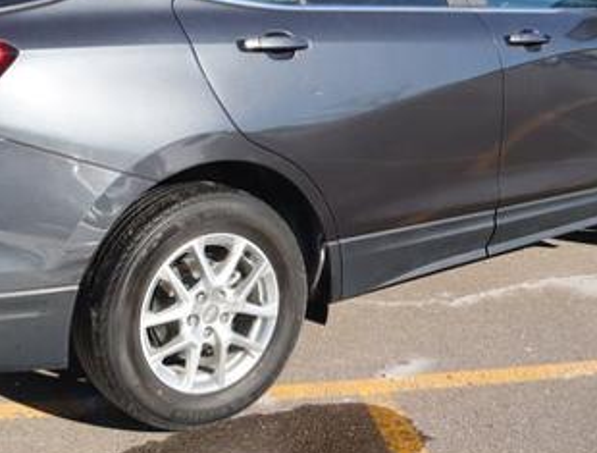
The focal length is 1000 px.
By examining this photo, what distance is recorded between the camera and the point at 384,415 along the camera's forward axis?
3450 millimetres

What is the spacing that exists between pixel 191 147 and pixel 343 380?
3.81ft

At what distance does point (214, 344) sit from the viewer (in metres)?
3.29

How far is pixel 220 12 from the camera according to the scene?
316 centimetres

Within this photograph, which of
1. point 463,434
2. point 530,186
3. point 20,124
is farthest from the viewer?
point 530,186

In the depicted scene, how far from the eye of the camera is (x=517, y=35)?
395cm

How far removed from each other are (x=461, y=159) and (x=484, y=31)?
50cm

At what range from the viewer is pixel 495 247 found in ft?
13.6

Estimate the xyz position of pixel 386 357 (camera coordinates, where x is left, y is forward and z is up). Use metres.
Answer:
(-0.33, 3.94, -0.50)

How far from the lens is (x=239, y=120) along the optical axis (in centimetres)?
315

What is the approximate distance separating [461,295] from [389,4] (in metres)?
1.55

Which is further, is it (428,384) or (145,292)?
(428,384)

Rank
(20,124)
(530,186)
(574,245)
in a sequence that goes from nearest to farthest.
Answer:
1. (20,124)
2. (530,186)
3. (574,245)

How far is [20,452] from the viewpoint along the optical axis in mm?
3179

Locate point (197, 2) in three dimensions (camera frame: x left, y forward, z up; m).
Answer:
(0.32, 3.12, 0.71)

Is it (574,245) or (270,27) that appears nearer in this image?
(270,27)

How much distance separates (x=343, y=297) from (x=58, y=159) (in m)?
1.28

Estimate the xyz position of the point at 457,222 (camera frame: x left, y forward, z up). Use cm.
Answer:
(-61, 391, 2)

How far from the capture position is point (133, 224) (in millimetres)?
3038

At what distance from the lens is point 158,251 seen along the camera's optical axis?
304 centimetres

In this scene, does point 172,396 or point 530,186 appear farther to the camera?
point 530,186

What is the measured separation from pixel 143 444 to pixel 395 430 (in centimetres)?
82

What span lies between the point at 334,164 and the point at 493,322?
127 centimetres
